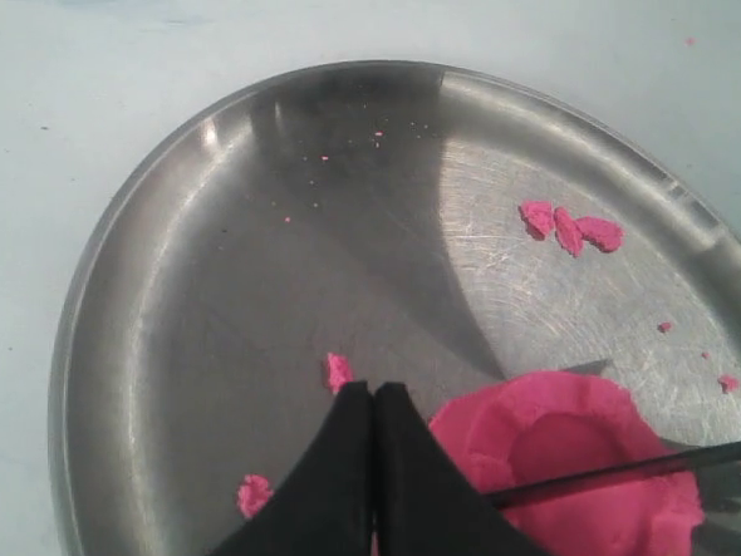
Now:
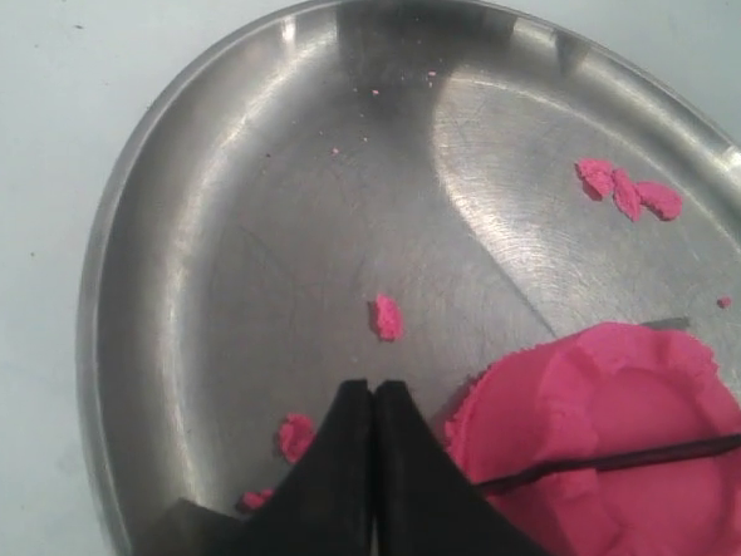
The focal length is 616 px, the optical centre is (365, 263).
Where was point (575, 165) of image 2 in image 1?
[519, 208]
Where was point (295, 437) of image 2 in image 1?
[254, 497]
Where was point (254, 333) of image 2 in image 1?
[213, 400]
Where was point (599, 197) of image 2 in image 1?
[542, 237]
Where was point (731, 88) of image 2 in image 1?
[675, 113]
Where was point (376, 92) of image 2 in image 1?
[325, 158]
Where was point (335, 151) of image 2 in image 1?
[288, 219]
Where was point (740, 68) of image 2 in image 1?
[685, 91]
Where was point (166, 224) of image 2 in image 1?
[127, 309]
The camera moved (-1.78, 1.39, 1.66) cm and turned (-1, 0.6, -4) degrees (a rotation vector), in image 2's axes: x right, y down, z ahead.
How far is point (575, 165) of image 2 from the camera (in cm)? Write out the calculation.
Match in image 1: (519, 208)
Lens distortion: small
With the camera's turn undone = (519, 208) rotated by (1, -0.6, 4) degrees = (516, 208)
Shift in x = 516 − 575 = -59 px
Pixels from centre = 516 − 365 = 151 px
Depth = (focal length × move right − pixels from centre × move ahead) / shift = (616 × (-1.78) − 151 × 1.66) / (-59) = (-1096.48 − 250.66) / (-59) = -1347.14 / (-59) = 22.8 cm
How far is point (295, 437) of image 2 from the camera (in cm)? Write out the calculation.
Match in image 1: (254, 497)
Lens distortion: small
With the camera's turn undone = (254, 497) rotated by (1, -0.6, 4) degrees = (232, 477)
Shift in x = 232 − 295 = -63 px
Pixels from centre = 232 − 365 = -133 px
Depth = (focal length × move right − pixels from centre × move ahead) / shift = (616 × (-1.78) − (-133) × 1.66) / (-63) = (-1096.48 − (-220.78)) / (-63) = -875.7 / (-63) = 13.9 cm
